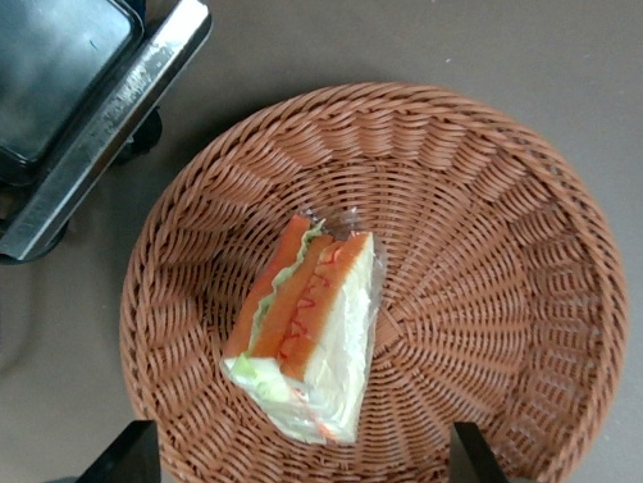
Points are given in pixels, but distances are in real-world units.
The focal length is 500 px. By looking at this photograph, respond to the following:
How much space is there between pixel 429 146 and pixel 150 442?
0.22 meters

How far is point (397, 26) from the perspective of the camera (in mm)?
309

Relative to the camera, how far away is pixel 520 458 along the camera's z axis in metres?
0.31

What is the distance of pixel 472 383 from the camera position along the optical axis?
321 millimetres

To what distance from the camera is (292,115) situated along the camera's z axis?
26.7 centimetres

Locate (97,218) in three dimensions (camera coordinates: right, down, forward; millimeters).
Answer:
(-144, -14, 328)

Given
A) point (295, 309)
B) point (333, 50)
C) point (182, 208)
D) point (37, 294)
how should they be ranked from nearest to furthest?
point (295, 309) → point (182, 208) → point (333, 50) → point (37, 294)

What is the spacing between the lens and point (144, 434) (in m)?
0.14

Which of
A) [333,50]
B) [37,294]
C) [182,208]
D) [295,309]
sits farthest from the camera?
[37,294]

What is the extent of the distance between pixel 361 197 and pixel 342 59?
8.6cm

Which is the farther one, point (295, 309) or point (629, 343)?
point (629, 343)

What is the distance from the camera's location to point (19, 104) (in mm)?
263

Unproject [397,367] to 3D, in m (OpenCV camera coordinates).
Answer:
(0.050, 0.082, 0.320)

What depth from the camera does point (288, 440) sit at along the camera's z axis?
1.095 feet

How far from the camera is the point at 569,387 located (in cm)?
29.6

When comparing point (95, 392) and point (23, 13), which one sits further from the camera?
point (95, 392)

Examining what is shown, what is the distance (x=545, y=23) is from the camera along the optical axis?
0.31m

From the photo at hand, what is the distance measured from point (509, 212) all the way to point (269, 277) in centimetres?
15.5

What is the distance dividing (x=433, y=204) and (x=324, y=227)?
0.228 ft

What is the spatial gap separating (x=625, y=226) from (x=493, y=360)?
5.05 inches

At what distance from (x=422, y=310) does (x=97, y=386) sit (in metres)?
0.23

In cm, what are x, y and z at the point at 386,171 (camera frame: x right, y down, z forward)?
(4.0, -4.3, 30.9)

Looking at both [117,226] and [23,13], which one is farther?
[117,226]
